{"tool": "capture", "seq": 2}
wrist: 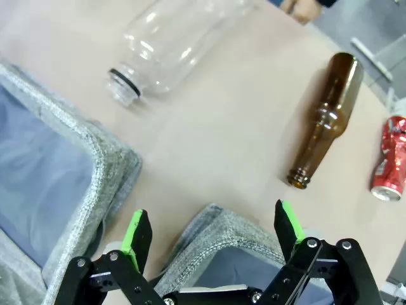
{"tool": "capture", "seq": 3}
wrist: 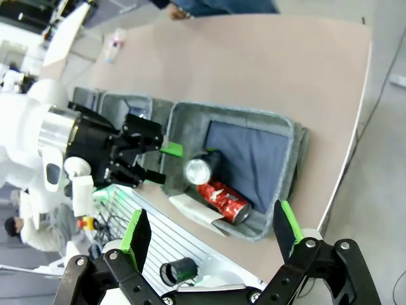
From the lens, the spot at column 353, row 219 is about 1.049 metres away.
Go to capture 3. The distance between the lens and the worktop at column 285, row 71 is 0.474 metres.
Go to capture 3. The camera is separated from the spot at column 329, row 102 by 0.409 metres.
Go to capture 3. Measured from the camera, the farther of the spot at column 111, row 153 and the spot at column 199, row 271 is the spot at column 199, row 271.
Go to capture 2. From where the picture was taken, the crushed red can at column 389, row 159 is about 0.264 metres away.
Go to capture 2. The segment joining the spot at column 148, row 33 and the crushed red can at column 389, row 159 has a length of 0.381 metres.
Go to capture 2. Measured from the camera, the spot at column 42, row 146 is 0.219 metres away.
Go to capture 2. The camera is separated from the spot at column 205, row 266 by 0.234 metres.
